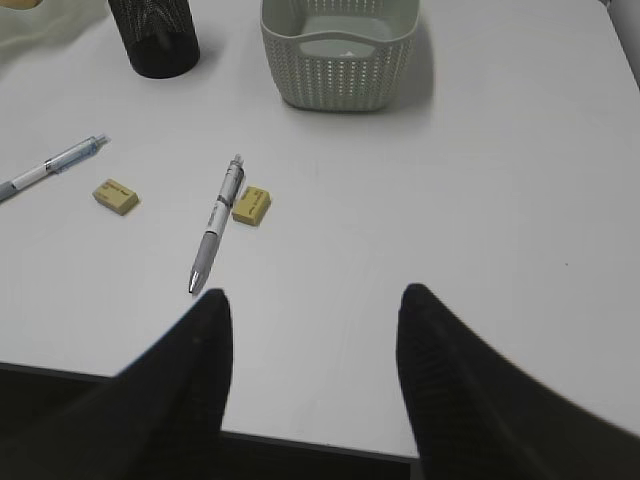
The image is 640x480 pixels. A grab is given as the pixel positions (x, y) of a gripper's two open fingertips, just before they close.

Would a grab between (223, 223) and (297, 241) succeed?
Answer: No

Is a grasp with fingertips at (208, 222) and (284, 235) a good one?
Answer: No

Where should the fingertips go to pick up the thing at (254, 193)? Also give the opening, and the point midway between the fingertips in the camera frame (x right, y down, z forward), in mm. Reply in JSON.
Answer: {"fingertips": [[229, 201], [274, 215]], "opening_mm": 43, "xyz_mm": [-60, -11, 419]}

